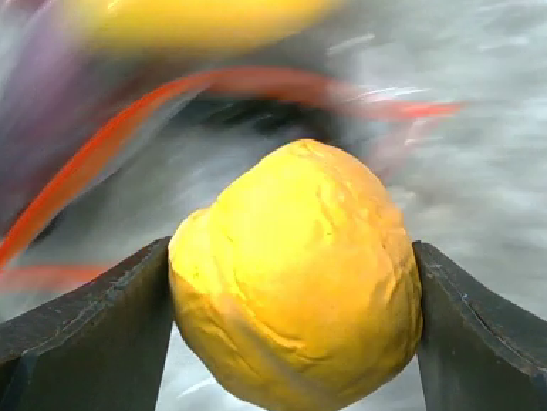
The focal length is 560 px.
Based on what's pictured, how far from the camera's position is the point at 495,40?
0.260 m

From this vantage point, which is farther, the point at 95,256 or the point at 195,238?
the point at 95,256

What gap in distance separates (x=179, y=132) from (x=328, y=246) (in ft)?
0.660

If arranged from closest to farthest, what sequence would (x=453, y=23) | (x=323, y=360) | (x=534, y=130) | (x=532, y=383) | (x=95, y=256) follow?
(x=532, y=383), (x=323, y=360), (x=534, y=130), (x=453, y=23), (x=95, y=256)

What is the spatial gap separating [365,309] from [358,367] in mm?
12

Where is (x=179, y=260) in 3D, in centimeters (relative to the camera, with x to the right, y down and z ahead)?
(-2.1, 1.3, 13.0)

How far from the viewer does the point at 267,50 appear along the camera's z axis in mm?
265

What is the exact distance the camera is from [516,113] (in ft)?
0.822

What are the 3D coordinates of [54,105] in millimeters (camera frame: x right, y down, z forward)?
(-97, -44, 254)

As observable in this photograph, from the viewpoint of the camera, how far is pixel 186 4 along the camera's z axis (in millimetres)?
239

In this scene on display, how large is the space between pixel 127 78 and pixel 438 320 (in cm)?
18.8

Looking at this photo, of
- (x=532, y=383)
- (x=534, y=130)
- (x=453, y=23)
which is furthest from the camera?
(x=453, y=23)

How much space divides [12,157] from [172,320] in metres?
0.161

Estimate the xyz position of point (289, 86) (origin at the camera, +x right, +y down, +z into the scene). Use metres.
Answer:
(0.008, -0.060, 0.281)

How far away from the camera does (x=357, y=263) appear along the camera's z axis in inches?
4.67

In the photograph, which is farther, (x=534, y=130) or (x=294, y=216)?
(x=534, y=130)

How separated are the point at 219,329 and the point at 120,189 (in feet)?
0.667

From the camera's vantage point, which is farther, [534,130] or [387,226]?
[534,130]

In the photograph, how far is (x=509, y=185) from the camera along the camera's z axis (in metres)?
0.245

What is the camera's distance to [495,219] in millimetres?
245

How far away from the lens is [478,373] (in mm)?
86

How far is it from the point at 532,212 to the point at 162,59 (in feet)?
0.584

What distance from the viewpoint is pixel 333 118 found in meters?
0.278
